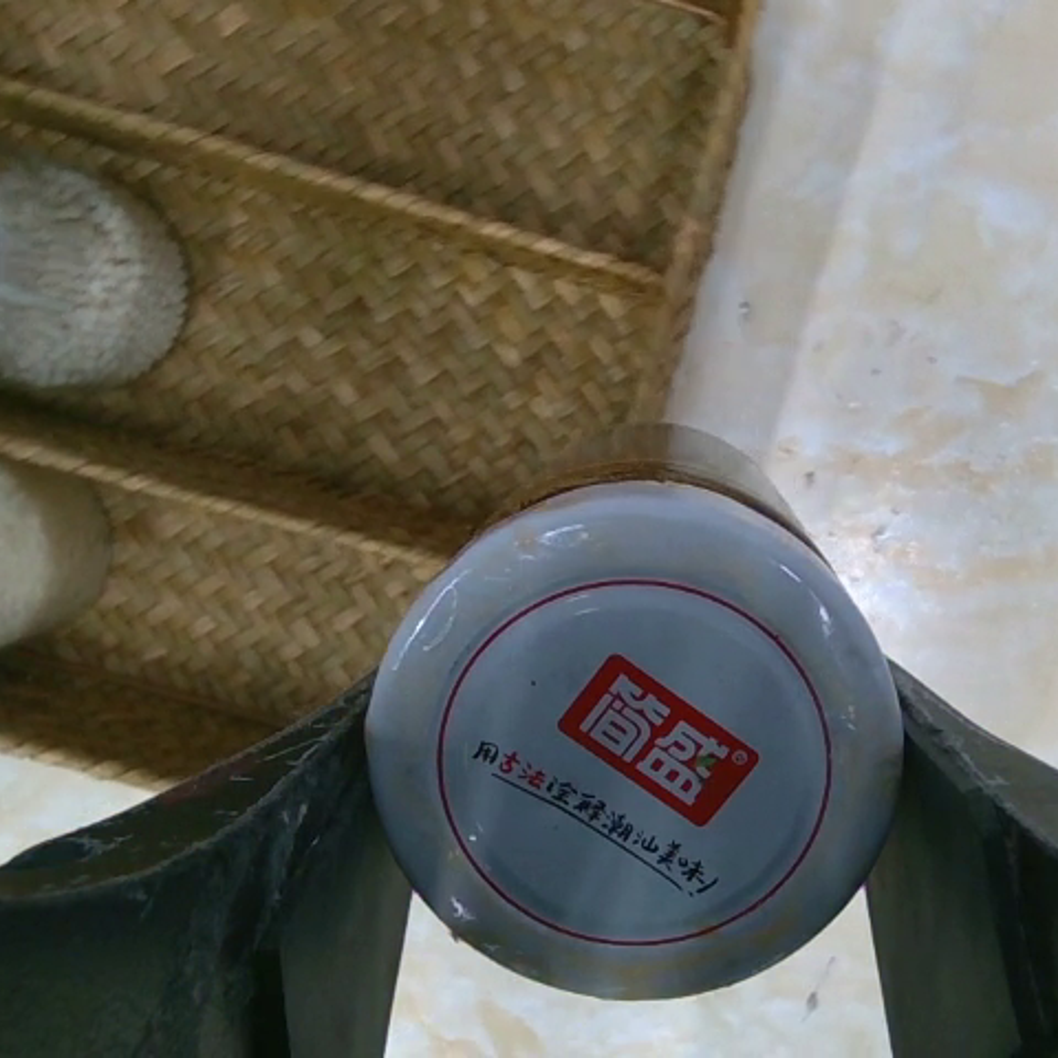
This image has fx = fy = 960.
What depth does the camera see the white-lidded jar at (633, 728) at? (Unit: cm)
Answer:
In camera coordinates, the white-lidded jar at (633, 728) has a depth of 10.5 centimeters.
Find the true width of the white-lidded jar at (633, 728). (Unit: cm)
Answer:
The white-lidded jar at (633, 728) is roughly 6.0 centimeters across.
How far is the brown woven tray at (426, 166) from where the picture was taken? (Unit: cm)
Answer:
The camera's distance to the brown woven tray at (426, 166) comes out to 29.1 centimeters.
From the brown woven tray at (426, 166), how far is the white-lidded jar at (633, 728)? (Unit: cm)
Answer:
Measured point to point, the brown woven tray at (426, 166) and the white-lidded jar at (633, 728) are 24.0 centimeters apart.
